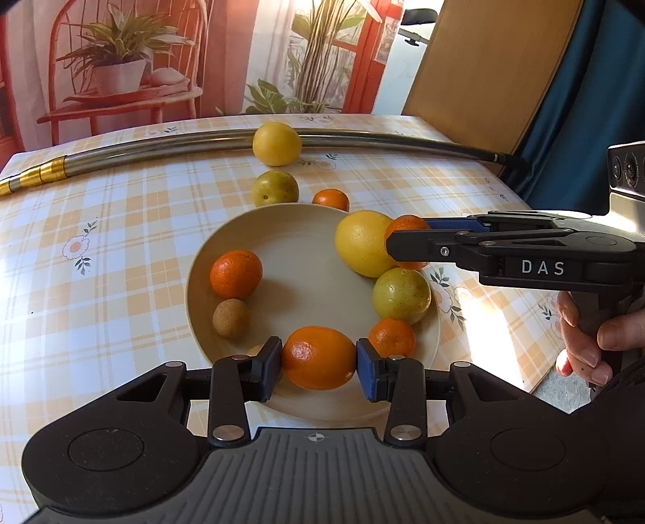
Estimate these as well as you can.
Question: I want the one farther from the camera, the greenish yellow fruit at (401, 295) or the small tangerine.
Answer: small tangerine

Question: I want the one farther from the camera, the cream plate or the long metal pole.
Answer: long metal pole

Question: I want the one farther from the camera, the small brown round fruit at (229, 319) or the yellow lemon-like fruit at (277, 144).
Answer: yellow lemon-like fruit

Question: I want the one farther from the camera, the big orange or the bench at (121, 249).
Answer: bench

